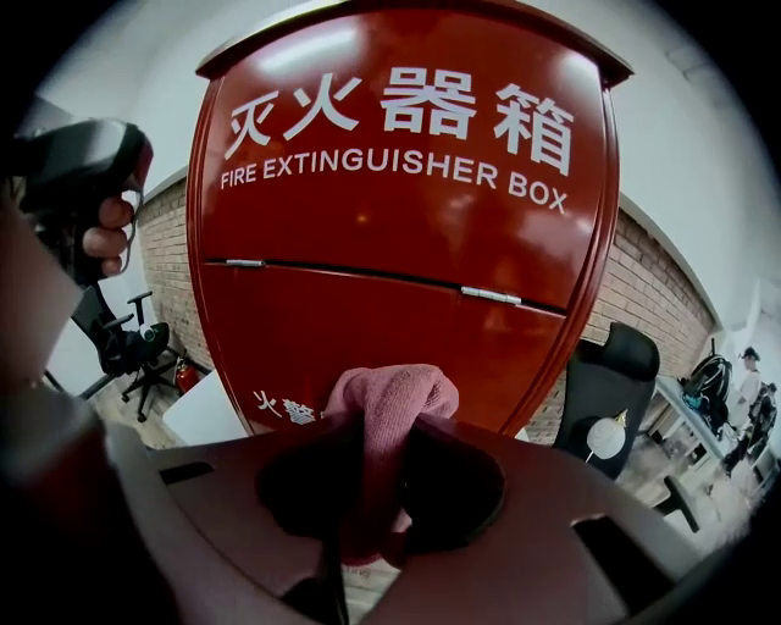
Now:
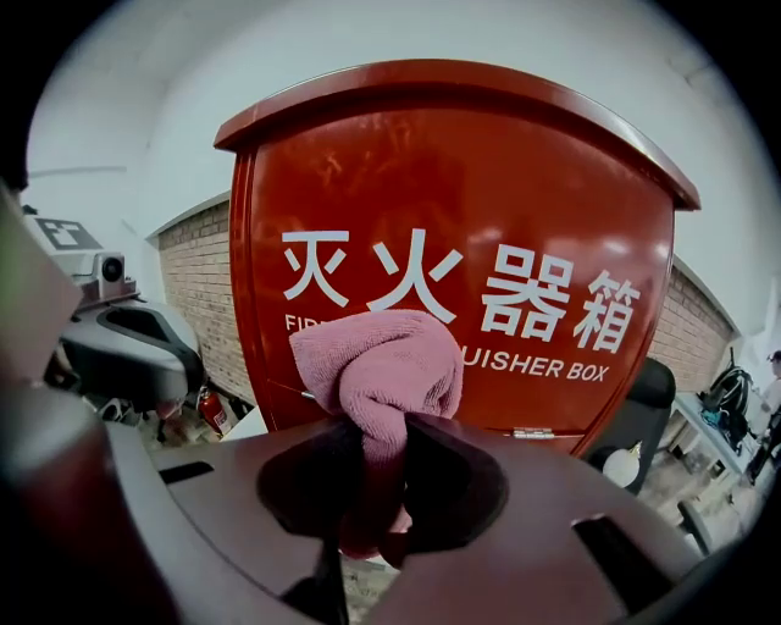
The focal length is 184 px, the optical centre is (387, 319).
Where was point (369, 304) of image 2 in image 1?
[285, 134]
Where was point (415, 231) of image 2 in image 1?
[325, 75]
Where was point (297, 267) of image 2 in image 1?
[237, 130]
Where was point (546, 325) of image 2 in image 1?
[456, 122]
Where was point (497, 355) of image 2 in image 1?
[407, 155]
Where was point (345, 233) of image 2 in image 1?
[276, 92]
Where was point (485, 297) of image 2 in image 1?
[383, 102]
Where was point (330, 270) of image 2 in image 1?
[260, 121]
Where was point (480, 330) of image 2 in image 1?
[383, 130]
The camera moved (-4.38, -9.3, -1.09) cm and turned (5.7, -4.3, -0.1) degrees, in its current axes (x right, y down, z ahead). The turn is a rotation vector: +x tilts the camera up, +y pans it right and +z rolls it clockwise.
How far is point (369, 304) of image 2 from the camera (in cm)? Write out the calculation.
In image 1: (285, 134)
Lens distortion: too large to triangulate
Depth ~ 9.8 cm
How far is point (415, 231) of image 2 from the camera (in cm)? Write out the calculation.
In image 1: (325, 75)
Lens distortion: too large to triangulate
Depth ~ 8.1 cm
